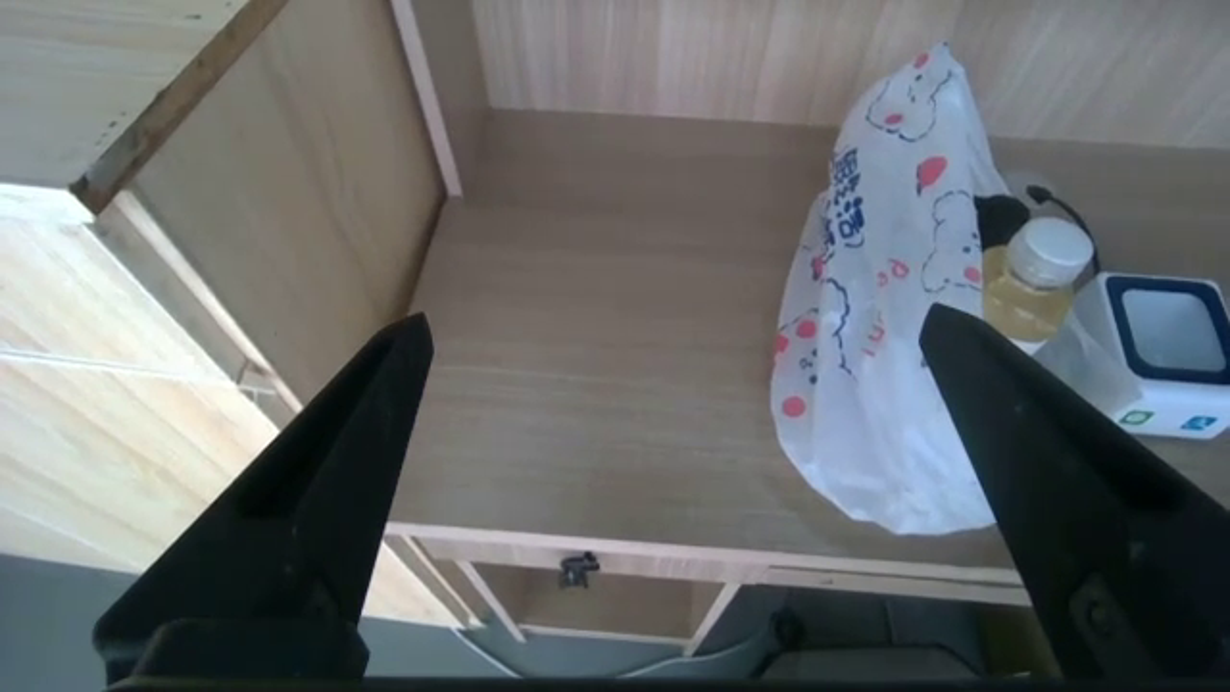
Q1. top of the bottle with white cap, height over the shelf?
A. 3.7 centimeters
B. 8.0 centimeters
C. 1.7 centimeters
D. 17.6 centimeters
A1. D

